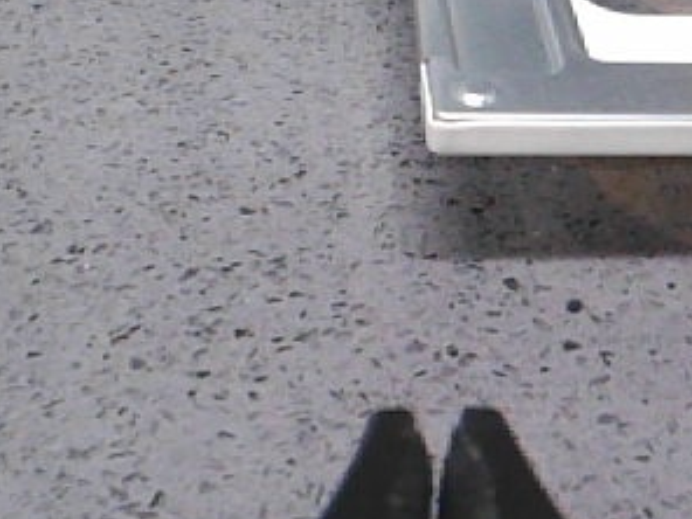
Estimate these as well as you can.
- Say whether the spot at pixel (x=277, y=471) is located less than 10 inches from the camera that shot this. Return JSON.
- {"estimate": true}
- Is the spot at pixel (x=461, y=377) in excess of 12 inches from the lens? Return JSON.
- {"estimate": false}
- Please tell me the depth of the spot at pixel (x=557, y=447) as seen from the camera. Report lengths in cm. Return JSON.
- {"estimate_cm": 18}
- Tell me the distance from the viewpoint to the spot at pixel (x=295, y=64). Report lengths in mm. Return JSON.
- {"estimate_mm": 276}
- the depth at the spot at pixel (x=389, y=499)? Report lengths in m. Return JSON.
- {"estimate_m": 0.09}
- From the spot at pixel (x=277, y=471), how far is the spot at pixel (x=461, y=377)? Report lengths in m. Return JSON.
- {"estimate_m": 0.03}
